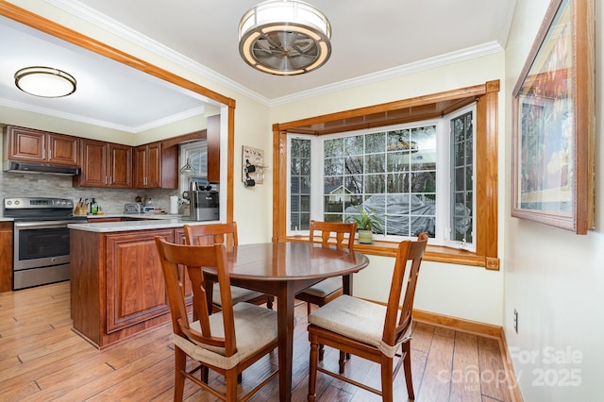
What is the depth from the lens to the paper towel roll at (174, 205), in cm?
459.0
